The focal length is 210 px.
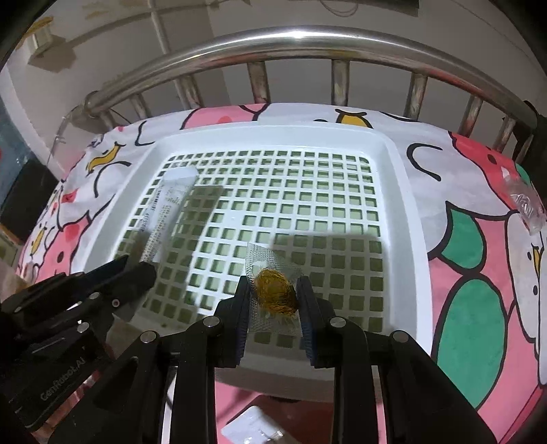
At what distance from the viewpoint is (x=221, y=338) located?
0.071 m

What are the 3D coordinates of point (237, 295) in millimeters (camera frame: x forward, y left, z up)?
(100, 17, -33)

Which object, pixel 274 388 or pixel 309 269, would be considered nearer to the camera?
pixel 274 388

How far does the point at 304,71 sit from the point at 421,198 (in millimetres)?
263

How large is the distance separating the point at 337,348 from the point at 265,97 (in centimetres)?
37.9

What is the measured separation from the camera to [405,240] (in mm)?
137

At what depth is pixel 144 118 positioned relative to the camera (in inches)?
14.50

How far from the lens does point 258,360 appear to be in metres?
0.121

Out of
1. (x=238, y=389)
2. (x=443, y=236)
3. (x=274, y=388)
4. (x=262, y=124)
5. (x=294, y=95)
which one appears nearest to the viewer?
(x=274, y=388)

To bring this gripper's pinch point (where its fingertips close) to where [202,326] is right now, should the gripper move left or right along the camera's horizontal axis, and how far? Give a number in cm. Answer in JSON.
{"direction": "left", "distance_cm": 2.8}

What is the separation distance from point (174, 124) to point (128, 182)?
17.9 centimetres

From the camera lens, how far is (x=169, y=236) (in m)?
0.140

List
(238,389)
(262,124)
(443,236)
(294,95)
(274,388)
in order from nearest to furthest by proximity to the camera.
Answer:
(274,388) < (238,389) < (443,236) < (262,124) < (294,95)

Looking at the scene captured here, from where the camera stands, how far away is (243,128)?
9.21 inches

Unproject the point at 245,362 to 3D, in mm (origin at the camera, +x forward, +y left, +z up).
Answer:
(120, 18, -90)

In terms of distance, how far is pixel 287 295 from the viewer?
115mm

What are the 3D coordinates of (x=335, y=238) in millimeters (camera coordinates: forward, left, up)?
(166, -52, -8)

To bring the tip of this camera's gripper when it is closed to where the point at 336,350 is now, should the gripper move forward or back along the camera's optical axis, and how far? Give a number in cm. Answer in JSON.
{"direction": "back", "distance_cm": 6.2}

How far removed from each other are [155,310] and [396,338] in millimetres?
171

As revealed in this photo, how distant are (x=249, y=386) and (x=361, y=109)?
0.378 m

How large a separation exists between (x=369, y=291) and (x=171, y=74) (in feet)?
1.423

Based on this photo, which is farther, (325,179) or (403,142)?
(403,142)

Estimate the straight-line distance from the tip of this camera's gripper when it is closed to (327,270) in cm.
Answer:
4.7

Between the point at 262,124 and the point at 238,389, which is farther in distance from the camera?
the point at 262,124

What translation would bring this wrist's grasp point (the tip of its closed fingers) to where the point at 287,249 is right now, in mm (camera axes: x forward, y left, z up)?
(37, -11, 20)

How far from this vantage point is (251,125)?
232 millimetres

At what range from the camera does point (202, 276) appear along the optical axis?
0.161 metres
